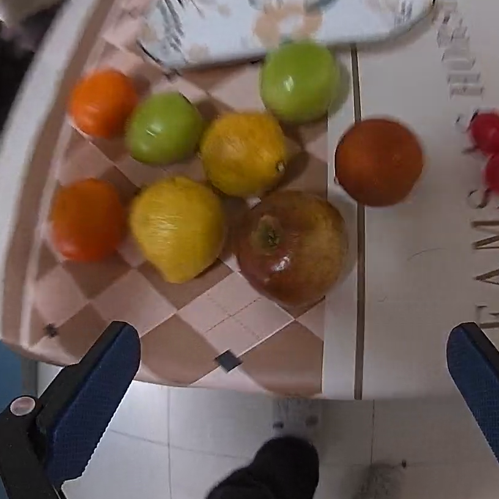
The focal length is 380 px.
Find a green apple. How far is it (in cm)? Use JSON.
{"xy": [299, 74], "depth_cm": 23.3}
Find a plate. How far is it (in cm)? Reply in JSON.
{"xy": [235, 10], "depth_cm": 32.6}
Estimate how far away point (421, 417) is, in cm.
85.4
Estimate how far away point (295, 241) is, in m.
0.192
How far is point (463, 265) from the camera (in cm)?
22.0
